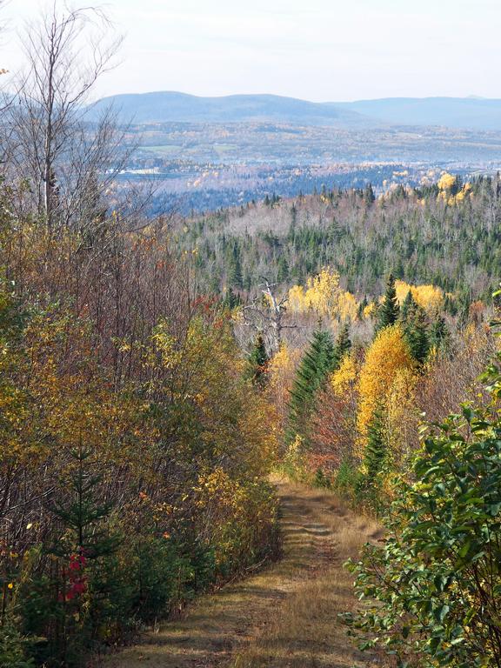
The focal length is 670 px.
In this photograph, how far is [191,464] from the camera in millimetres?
16672

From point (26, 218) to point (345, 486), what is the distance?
27350mm

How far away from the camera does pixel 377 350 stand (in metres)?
39.5

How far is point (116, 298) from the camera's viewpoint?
17000mm

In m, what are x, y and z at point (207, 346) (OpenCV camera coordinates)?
(-1.09, 0.32, 17.05)

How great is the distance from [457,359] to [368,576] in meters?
27.7

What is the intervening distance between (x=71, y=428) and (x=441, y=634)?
6.83 m

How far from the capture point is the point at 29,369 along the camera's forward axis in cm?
1041

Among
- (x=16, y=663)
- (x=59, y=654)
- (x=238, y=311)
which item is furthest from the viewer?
(x=238, y=311)

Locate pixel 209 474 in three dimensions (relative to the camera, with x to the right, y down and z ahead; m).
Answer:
(-1.03, 3.50, 16.80)

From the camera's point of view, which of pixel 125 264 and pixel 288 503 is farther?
pixel 288 503

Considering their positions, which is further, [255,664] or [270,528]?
[270,528]

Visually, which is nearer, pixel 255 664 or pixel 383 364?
pixel 255 664

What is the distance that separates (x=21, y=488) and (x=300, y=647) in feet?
18.5

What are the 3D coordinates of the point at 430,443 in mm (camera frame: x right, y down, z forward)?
(1175, 711, 4383)

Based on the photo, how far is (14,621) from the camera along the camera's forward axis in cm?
848

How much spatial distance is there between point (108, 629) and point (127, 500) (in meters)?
4.51

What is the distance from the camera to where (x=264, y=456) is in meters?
20.5

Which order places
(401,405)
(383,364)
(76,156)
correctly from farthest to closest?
(383,364) → (401,405) → (76,156)

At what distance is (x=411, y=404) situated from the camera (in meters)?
31.4

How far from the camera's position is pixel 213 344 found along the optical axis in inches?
747

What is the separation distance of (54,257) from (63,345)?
399 centimetres

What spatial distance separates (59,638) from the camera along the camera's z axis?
31.6ft
